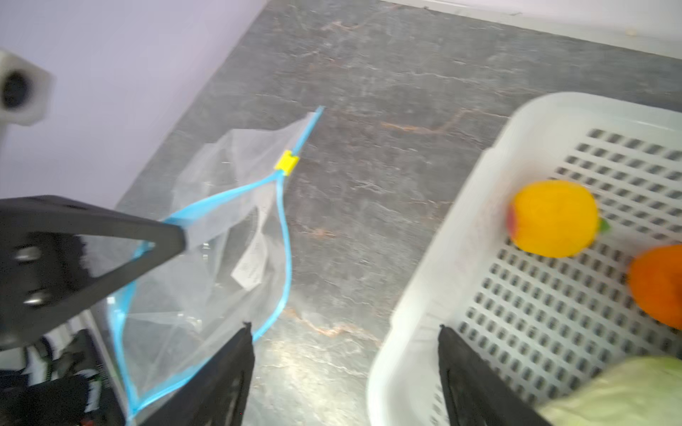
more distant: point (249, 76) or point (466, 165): Point (249, 76).
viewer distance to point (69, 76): 41.1 centimeters.
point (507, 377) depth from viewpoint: 21.9 centimeters.
